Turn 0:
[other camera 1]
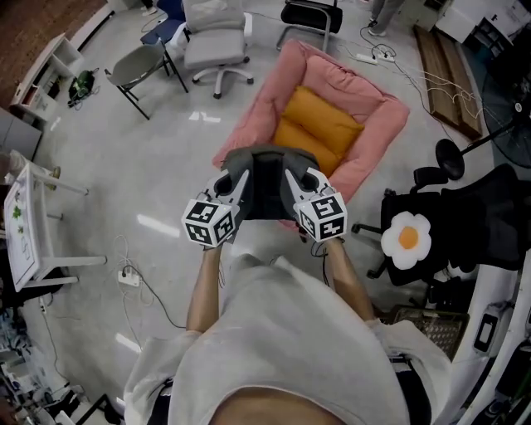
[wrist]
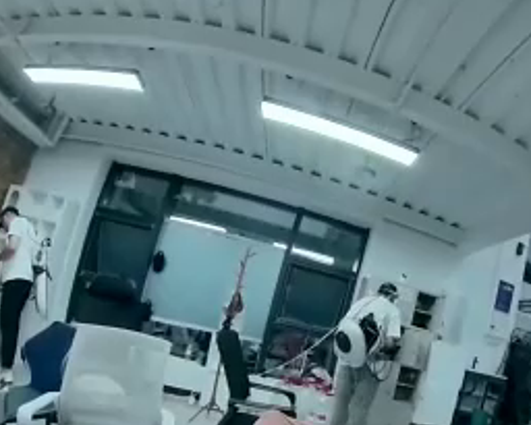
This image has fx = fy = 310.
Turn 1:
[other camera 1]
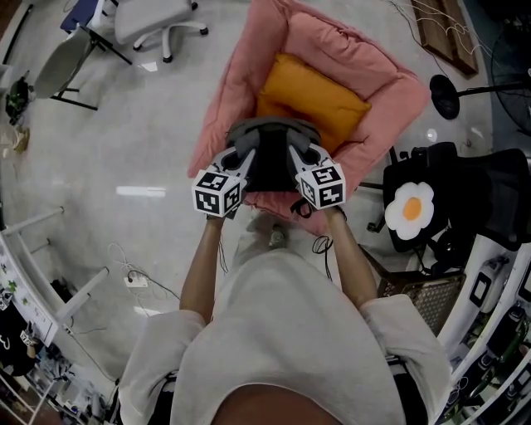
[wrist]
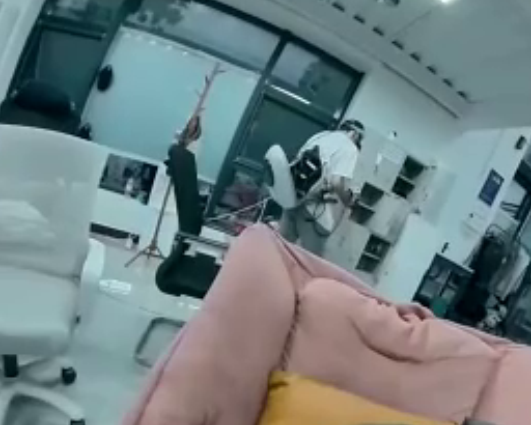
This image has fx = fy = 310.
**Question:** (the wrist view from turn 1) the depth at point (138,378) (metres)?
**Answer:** Roughly 1.43 m.

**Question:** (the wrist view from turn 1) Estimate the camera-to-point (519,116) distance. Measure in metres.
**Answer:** Roughly 2.70 m.

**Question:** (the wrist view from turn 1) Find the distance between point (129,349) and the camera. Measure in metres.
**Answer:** Roughly 1.65 m.

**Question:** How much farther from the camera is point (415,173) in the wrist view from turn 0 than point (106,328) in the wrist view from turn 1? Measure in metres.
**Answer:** 1.38 m.

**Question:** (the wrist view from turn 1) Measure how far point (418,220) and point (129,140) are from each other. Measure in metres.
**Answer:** Roughly 3.22 m.

